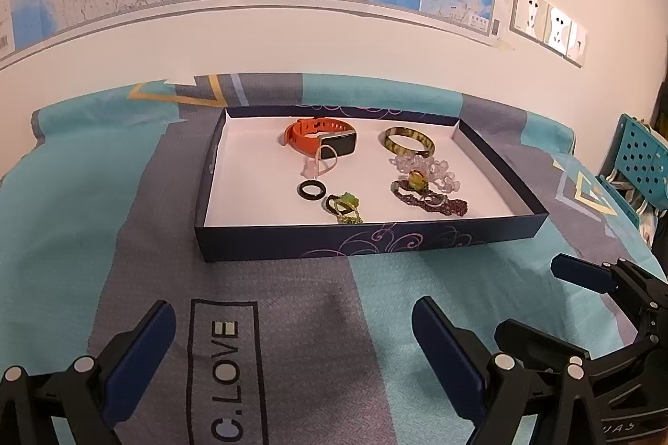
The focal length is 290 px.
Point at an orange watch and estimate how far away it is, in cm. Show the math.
Pixel: (344, 135)
Edge pixels: (283, 138), (356, 138)
Size in the image = 356 − 283 = 73 px
Real size ≈ 7.4 cm
Depth = focal length × real size ÷ size in the image = 290 × 7.4 ÷ 73 = 29.4 cm
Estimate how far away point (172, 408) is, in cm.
11.6
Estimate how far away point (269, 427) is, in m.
0.115
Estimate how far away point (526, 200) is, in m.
0.223
